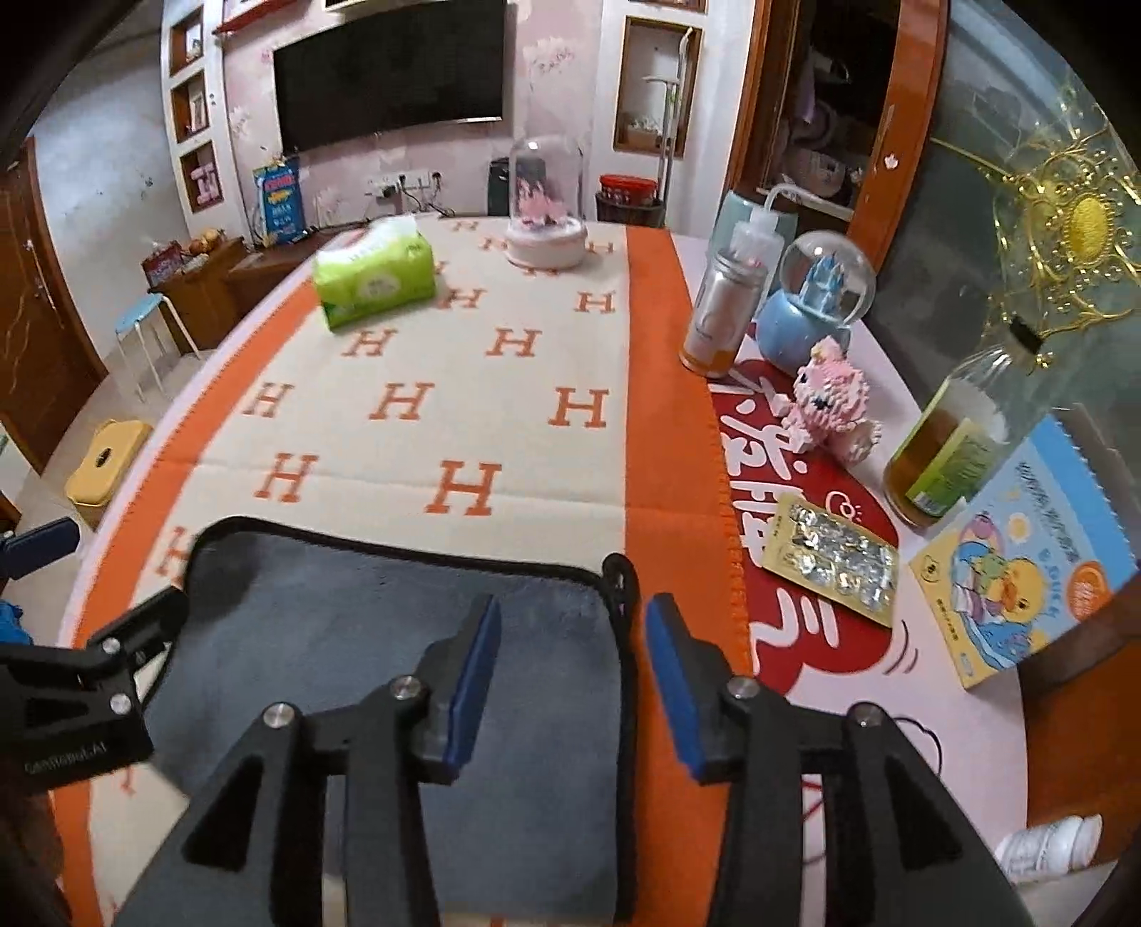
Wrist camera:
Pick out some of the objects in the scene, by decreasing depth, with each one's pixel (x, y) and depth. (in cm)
1. glass dome ornament: [546, 230], 47.4 cm
2. green tissue pack: [391, 266], 39.4 cm
3. glass dome ornament: [827, 284], 33.2 cm
4. silver spray can: [739, 276], 30.5 cm
5. pink dragon figurine: [828, 410], 30.2 cm
6. gray mat: [537, 826], 15.4 cm

